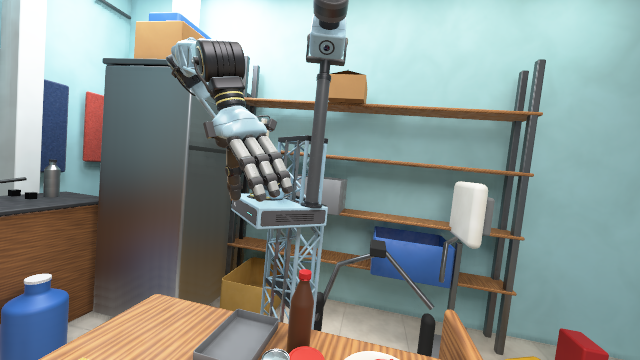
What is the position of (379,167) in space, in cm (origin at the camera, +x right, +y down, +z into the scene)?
(52.5, -11.0, 229.5)

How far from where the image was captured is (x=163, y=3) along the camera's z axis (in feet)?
8.805

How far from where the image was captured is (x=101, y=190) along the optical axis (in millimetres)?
1836

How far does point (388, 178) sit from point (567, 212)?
1.368 metres

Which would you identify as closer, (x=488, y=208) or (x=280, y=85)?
(x=488, y=208)

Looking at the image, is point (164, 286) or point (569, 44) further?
point (569, 44)

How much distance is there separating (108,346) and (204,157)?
1382 millimetres

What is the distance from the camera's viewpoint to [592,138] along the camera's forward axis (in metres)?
1.966

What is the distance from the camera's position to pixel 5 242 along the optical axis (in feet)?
4.627

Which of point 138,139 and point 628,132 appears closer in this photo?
point 138,139

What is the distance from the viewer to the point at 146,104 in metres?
1.735

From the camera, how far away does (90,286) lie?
187.8 centimetres

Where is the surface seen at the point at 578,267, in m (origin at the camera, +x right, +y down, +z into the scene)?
(1.999, 0.677, 2.014)

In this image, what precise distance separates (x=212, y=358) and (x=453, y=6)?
2736 millimetres

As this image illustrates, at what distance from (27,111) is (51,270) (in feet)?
3.926

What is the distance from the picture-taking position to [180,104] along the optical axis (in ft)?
5.517

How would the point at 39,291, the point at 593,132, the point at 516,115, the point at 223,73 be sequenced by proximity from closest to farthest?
the point at 223,73 < the point at 39,291 < the point at 516,115 < the point at 593,132

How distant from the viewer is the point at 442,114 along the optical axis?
6.623ft

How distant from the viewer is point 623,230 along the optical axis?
194.6 centimetres

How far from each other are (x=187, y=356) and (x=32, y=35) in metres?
2.622

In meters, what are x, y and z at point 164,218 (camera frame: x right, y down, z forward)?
(-1.037, 0.257, 1.737)

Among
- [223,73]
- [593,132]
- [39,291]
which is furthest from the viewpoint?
[593,132]

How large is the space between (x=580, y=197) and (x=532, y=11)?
4.861 feet
